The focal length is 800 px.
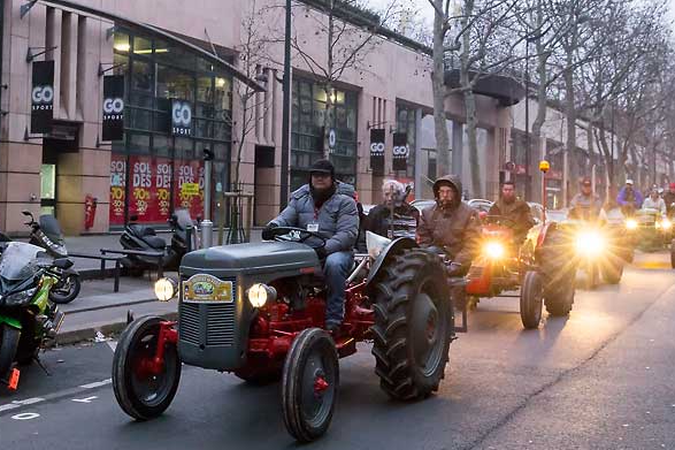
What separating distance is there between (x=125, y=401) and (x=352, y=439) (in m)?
1.59

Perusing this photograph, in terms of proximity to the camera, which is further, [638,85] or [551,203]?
[551,203]

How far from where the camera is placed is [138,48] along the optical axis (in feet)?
16.5

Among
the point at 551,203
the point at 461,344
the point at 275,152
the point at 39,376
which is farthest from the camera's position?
the point at 551,203

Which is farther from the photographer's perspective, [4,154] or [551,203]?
[551,203]

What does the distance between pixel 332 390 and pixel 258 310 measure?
81cm

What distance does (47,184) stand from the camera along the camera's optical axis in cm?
1651

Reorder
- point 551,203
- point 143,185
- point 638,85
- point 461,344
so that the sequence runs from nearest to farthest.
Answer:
1. point 461,344
2. point 143,185
3. point 638,85
4. point 551,203

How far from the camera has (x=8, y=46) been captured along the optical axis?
244 centimetres

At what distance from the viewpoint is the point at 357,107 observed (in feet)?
128

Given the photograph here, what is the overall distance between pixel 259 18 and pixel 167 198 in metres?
6.82

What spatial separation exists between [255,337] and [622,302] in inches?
406

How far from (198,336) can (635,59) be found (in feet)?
138

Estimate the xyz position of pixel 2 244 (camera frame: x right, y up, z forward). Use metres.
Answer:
(-4.26, -0.25, 10.31)

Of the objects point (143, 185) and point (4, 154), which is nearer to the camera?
point (4, 154)

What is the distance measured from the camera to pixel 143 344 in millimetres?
5810

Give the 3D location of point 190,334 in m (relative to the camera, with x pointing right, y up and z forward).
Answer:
(-0.98, -0.73, 5.36)

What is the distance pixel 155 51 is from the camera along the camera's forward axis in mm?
4722

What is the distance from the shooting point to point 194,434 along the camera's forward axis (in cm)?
551

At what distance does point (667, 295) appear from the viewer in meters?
15.2

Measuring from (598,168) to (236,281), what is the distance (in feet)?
233

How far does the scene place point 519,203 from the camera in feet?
38.6

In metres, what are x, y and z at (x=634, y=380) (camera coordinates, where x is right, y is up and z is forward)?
(2.89, -1.51, 7.77)
